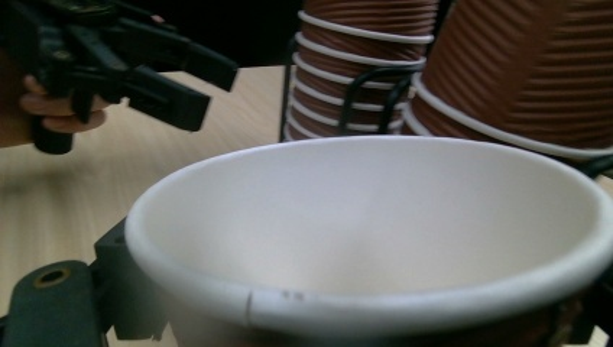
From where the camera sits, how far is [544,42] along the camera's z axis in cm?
10.3

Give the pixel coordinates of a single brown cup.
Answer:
(375, 217)

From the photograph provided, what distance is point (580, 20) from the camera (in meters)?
0.097

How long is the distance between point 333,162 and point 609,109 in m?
0.096

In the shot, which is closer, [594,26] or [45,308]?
[45,308]

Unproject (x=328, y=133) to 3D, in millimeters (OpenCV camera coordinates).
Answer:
(15, -26, 209)

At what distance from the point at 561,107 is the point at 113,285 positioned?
142 millimetres

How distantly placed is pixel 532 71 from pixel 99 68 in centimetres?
18.6

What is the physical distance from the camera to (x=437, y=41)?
0.139 m

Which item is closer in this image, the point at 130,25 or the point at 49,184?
the point at 130,25

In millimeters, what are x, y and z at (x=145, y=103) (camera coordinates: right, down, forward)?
(-86, -37, 167)

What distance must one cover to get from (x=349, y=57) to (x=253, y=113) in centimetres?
24.3

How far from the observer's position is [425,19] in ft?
0.589

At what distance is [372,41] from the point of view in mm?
177

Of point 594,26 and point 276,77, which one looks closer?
point 594,26

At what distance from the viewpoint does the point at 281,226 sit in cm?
10.0

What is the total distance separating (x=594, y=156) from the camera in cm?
11.2

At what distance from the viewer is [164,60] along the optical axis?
22.6 centimetres
